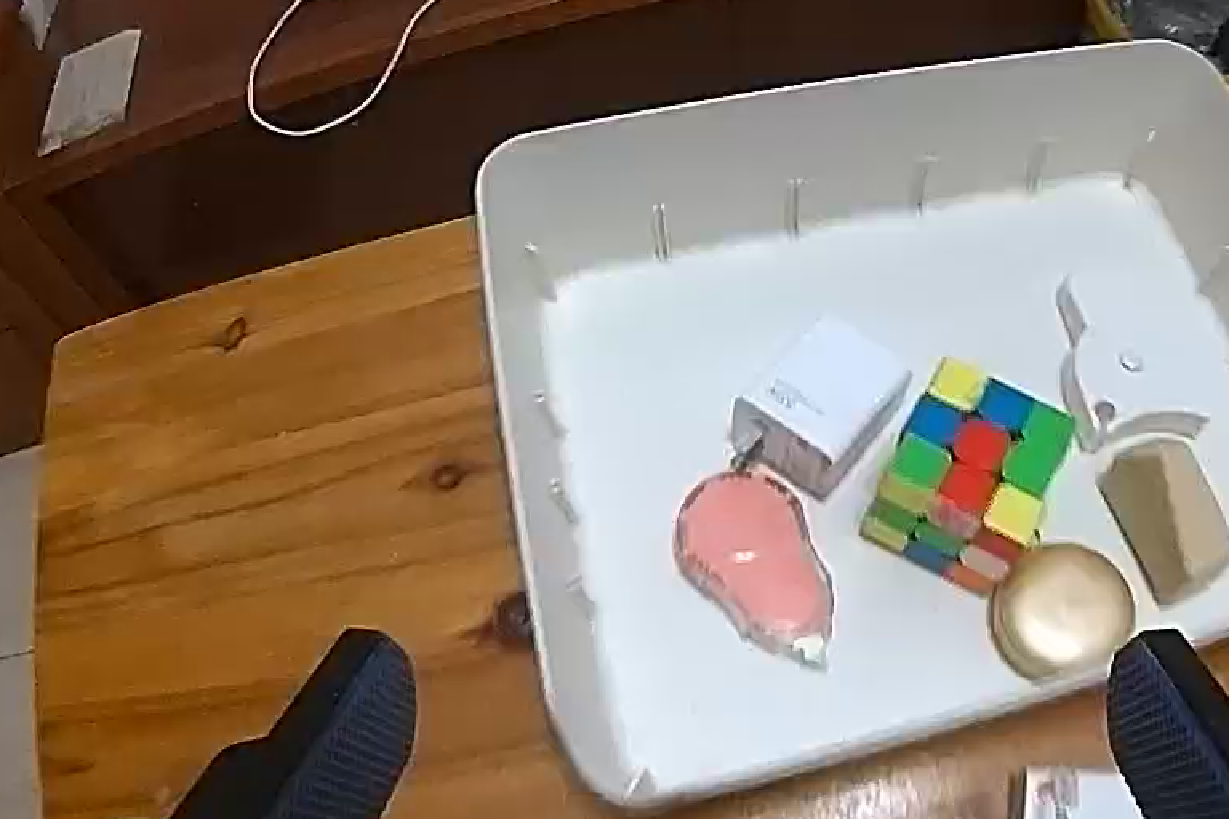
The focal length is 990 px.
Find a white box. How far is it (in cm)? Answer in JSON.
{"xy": [930, 205], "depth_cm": 43.1}
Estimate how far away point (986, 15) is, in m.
1.138
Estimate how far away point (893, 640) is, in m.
0.338
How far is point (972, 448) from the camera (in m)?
0.317
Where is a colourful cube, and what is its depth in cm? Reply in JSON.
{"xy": [975, 458], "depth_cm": 31.5}
